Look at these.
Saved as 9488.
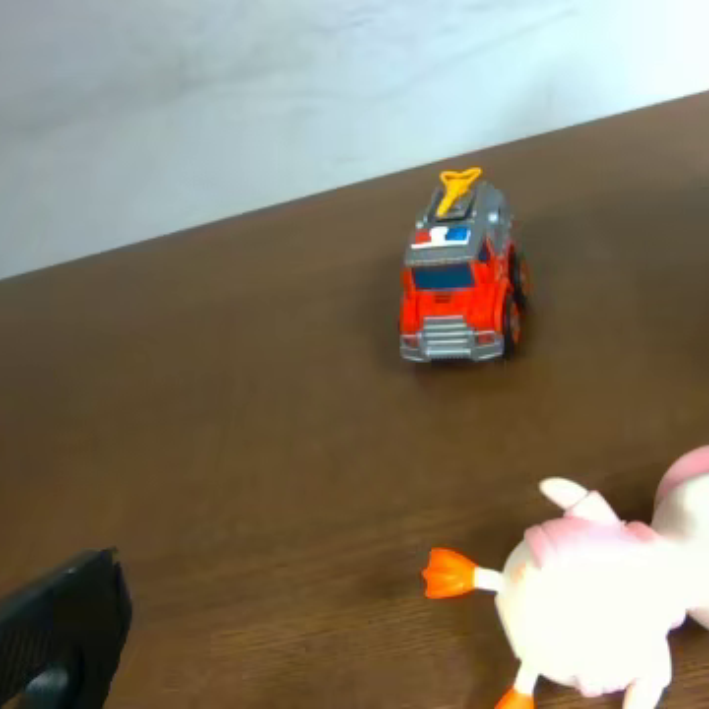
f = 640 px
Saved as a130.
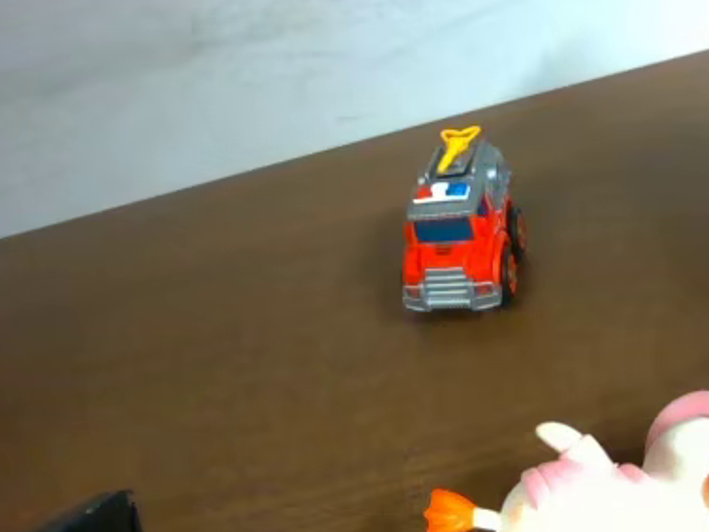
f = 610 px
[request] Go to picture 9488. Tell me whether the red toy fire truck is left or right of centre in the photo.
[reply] right
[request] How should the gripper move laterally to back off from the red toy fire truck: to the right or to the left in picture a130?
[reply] left
